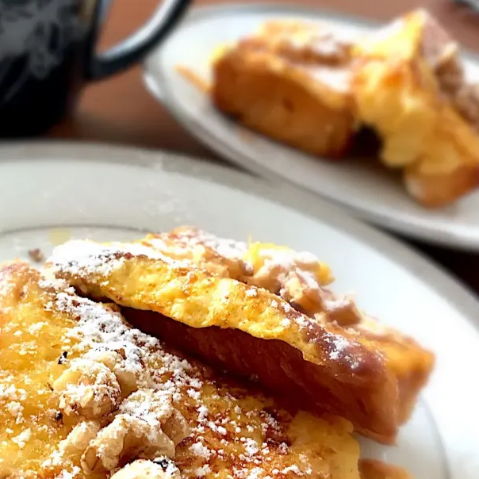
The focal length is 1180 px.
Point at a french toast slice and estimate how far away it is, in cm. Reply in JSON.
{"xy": [113, 469], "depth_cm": 27.9}
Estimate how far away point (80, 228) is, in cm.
36.9
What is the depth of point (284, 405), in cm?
30.5
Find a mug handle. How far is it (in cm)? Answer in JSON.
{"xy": [165, 10], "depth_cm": 42.9}
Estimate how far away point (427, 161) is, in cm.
41.4
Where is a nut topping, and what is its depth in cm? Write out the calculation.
Position in the image: (125, 443)
Opposite edges: (82, 457), (163, 432)
Span in the image = √((163 − 82)² + (457 − 432)²) = 85 px
True span ≈ 2.0 cm
Depth = focal length × true span / span in the image = 1180 × 2.0 / 85 = 27.8 cm
